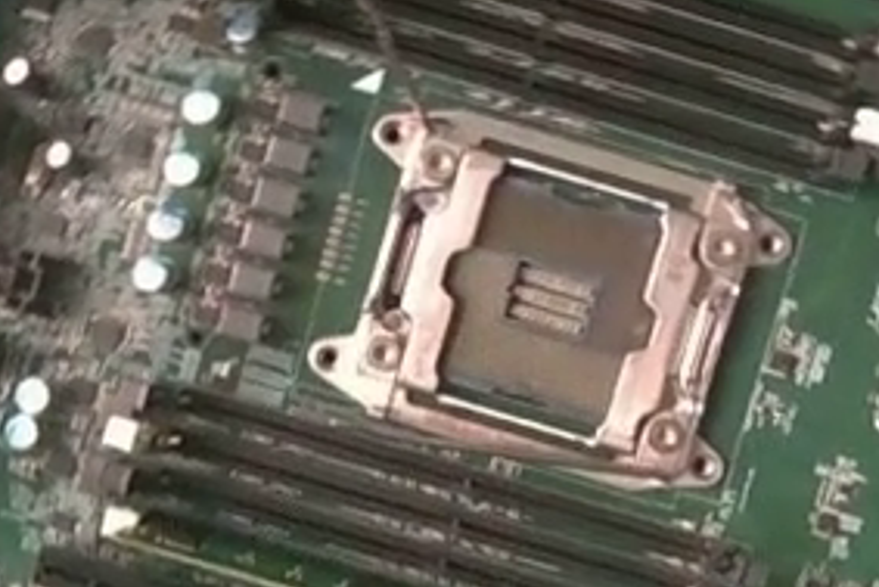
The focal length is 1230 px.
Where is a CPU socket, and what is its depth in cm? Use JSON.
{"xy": [557, 277], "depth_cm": 29.4}
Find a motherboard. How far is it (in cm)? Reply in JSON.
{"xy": [467, 340], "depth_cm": 29.4}
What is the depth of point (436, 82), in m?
0.294
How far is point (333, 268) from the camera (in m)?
0.296
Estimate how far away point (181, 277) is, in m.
0.296
